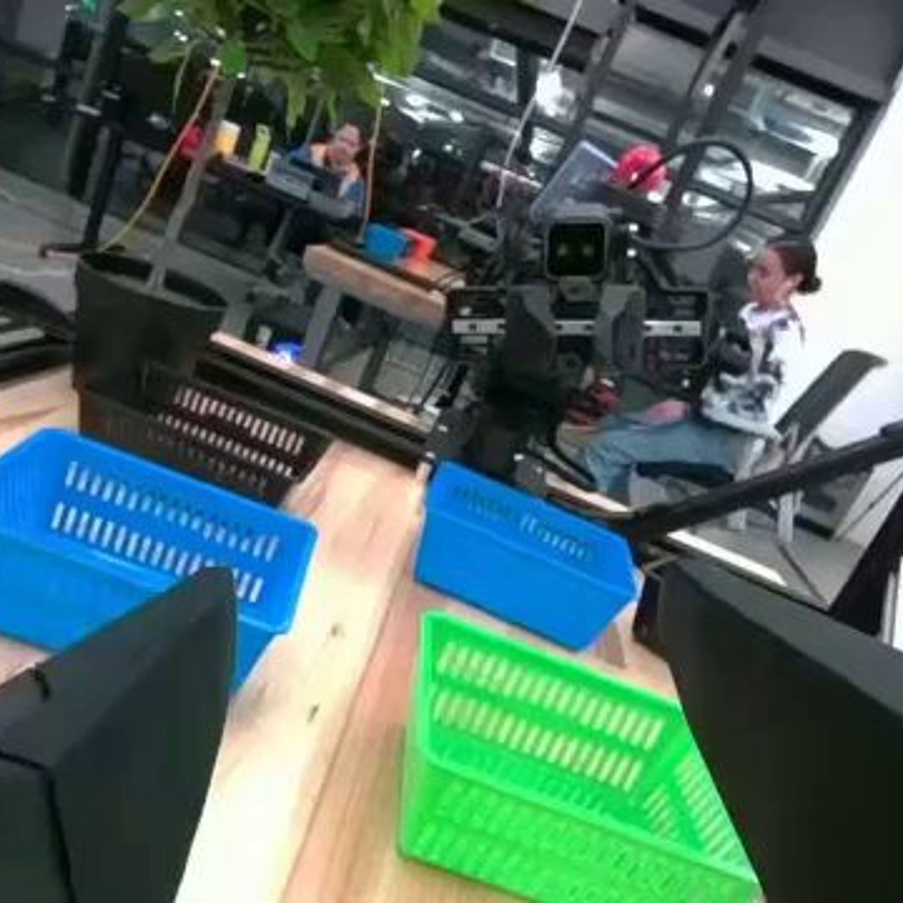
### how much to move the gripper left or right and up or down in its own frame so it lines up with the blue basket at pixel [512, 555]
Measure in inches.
The sideways and vertical offset from the gripper's axis to the blue basket at pixel [512, 555] is 3.2 in right and 7.5 in down.

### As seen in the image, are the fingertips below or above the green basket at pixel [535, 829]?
The fingertips appear above the green basket at pixel [535, 829] in the image.

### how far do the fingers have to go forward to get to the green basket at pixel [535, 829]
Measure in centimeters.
The forward offset of the green basket at pixel [535, 829] from the gripper's fingertips along the tool axis is 14.5 cm.

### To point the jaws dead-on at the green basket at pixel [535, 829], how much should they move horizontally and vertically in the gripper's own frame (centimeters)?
The sideways and vertical offset from the gripper's axis to the green basket at pixel [535, 829] is 5.1 cm right and 18.2 cm down.

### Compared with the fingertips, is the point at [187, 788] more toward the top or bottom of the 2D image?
The point at [187, 788] is closer to the bottom edge than the fingertips.

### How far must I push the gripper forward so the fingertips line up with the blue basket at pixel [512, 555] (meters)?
In the pointing direction, the distance still to close between the jaws and the blue basket at pixel [512, 555] is 0.394 m.

